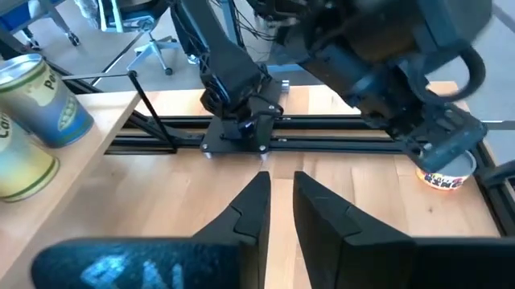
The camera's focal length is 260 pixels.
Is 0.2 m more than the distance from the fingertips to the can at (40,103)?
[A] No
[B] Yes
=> [A]
